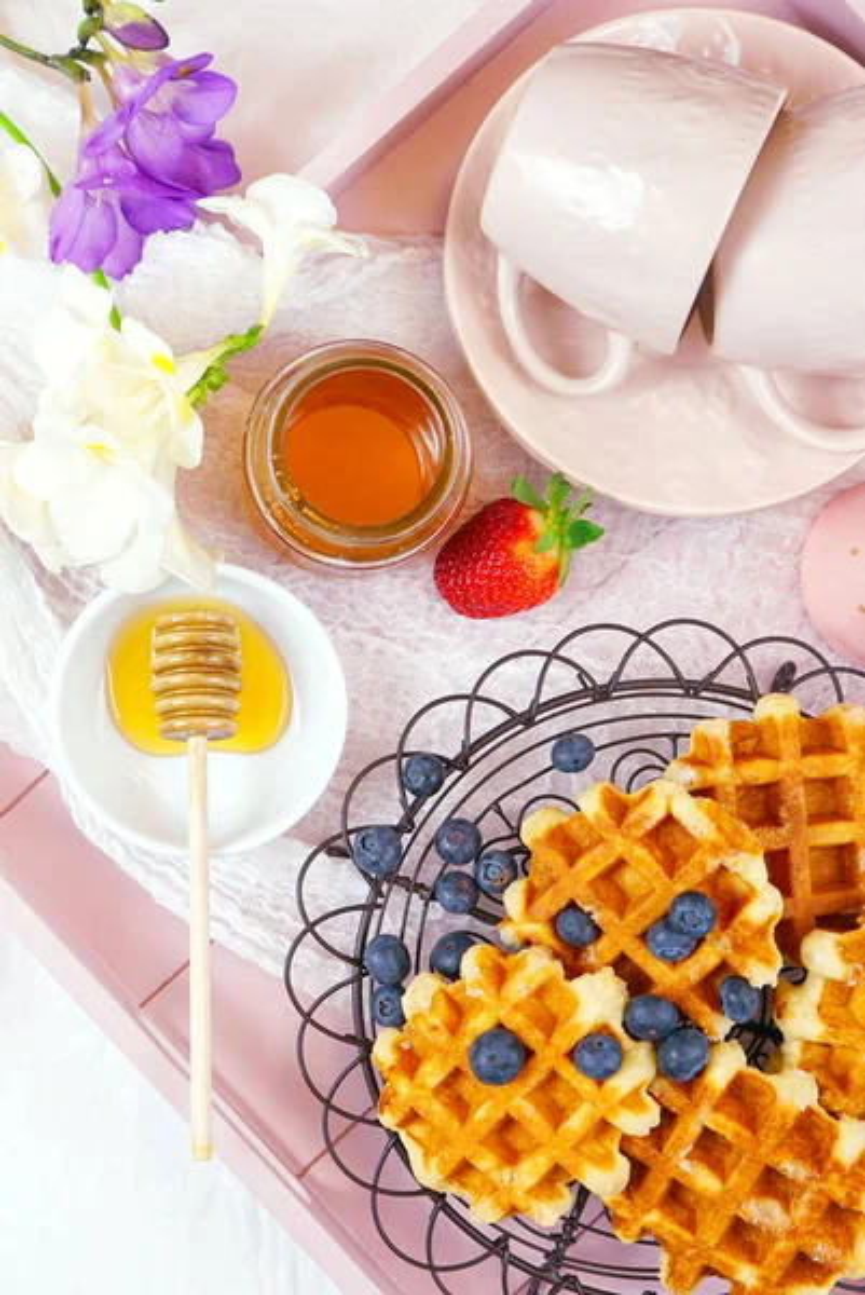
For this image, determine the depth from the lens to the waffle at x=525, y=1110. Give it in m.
0.595 m

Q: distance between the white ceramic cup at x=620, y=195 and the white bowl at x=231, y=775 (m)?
0.209 m

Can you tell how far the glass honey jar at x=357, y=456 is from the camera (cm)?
64.8 cm

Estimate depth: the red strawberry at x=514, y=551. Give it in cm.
63.0 cm

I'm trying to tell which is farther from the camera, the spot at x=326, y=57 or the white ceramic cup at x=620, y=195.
the spot at x=326, y=57

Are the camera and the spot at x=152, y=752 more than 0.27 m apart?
yes

